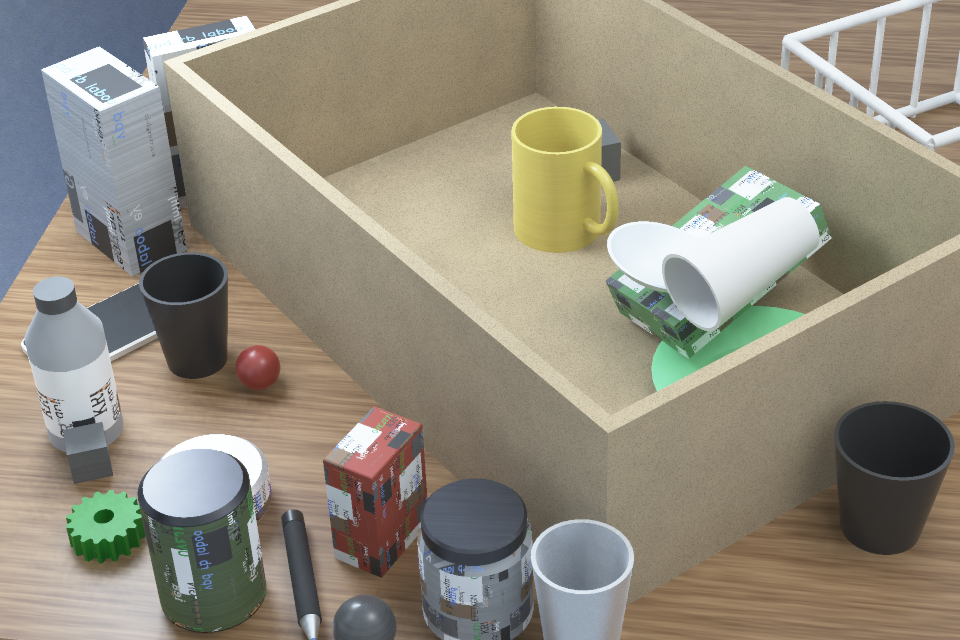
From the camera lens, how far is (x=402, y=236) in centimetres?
152.1

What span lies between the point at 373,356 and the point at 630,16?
0.431 meters

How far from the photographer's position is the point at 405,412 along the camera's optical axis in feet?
4.289

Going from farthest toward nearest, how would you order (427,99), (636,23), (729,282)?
(427,99) > (636,23) > (729,282)

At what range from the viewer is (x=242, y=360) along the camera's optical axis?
134.4cm

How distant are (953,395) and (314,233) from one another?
1.665ft

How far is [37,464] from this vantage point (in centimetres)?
130.2

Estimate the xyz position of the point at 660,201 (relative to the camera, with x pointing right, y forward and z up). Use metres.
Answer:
(0.165, 1.552, 0.108)

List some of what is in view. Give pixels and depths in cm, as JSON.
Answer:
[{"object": "block", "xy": [88, 452], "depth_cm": 126.9}, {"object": "bottle", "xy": [71, 363], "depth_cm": 125.7}]

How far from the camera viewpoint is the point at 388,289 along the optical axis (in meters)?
1.245

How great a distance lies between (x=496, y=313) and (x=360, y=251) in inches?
7.95

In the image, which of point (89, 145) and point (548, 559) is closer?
point (548, 559)

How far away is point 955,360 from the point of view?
1.274 metres

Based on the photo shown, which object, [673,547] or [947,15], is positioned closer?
[673,547]

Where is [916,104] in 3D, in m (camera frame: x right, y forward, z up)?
(0.424, 1.649, 0.210)

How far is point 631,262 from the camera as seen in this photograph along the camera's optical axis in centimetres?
134.6

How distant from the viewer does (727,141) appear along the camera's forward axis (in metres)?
1.485

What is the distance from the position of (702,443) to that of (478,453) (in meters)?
0.180
